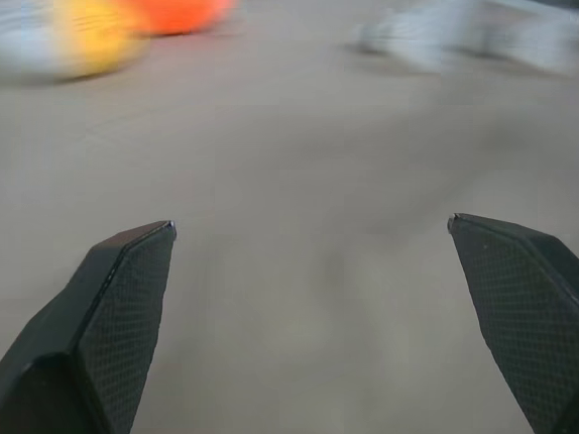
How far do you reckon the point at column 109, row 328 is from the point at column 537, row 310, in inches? 2.9 in.
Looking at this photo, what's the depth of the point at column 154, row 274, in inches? 3.4 in.
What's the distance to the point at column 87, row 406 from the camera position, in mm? 59 mm.
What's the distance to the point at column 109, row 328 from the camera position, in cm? 6.4 cm.
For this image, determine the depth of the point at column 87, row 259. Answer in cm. 7.2 cm.
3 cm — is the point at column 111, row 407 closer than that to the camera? No.
